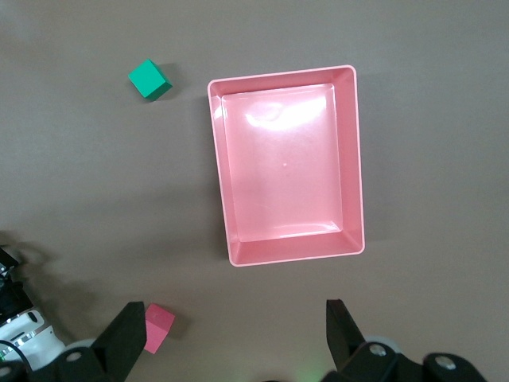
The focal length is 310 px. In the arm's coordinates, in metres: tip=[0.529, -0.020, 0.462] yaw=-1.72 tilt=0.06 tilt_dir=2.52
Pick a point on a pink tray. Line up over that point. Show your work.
Pink tray: pixel (354, 159)
Spot straight below the gripper: (254, 183)
Offset right in the picture ≈ 0.176 m
Offset up in the picture ≈ 0.051 m
Picture right, in the arm's axes = (cos(yaw), sin(yaw)) = (cos(-1.72), sin(-1.72)) = (-0.149, -0.989)
Picture up, in the arm's axes = (-sin(yaw), cos(yaw)) = (0.989, -0.149)
Move = offset right × picture right + offset up × picture up = 0.176 × (-0.149, -0.989) + 0.051 × (0.989, -0.149) = (0.024, -0.182) m
Target = tip + move = (0.529, -0.020) + (0.024, -0.182) = (0.553, -0.202) m
Length of the move = √(0.024² + (-0.182)²) = 0.184 m
Lined up before the move (within 0.02 m)? 0.184 ≥ 0.02, so no
